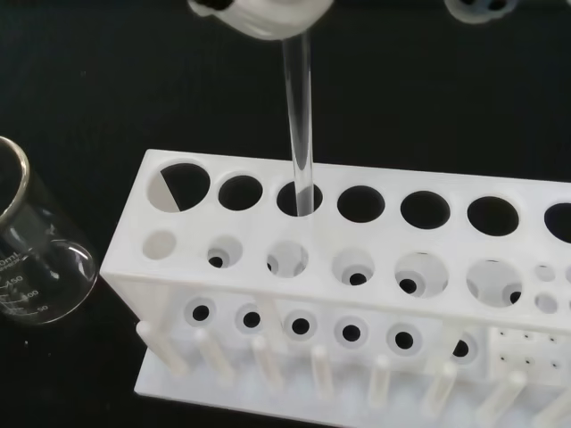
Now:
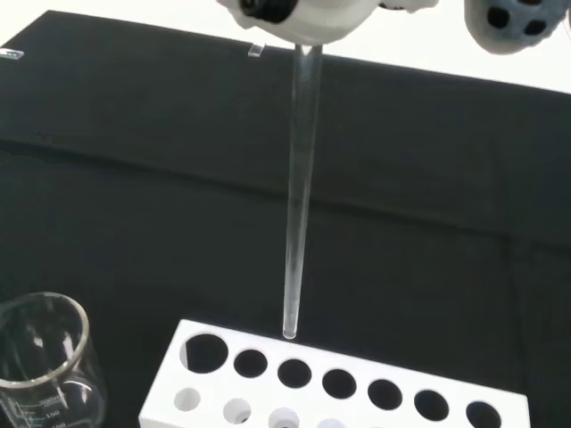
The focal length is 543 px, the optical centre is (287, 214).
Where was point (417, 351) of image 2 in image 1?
[474, 163]
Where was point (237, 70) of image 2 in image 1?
out of view
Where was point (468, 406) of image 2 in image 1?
[548, 210]
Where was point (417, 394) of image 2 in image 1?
[471, 204]
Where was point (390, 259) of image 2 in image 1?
[434, 56]
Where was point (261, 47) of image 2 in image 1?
out of view
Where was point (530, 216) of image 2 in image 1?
out of view
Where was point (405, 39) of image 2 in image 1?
out of view
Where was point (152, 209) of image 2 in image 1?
[130, 40]
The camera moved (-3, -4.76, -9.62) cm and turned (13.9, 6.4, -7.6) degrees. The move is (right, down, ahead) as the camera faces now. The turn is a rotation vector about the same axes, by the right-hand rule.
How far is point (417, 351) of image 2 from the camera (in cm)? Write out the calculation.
Same point in image 1: (474, 163)
Lens distortion: small
With the camera's turn undone = (474, 163) rotated by (-13.9, -6.4, 7.6) degrees = (406, 316)
Parallax in y = 316 − 351 = -35 px
Pixels from centre = 316 − 214 = 102 px
Depth = (focal length × move down − pixels from centre × move ahead) / parallax = (543 × (-4.76) − 102 × (-9.62)) / (-35) = (-2584.68 − (-981.24)) / (-35) = -1603.44 / (-35) = 45.8 cm
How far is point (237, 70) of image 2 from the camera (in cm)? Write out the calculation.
Same point in image 1: out of view, so can't triangulate
Depth ≈ 77.2 cm
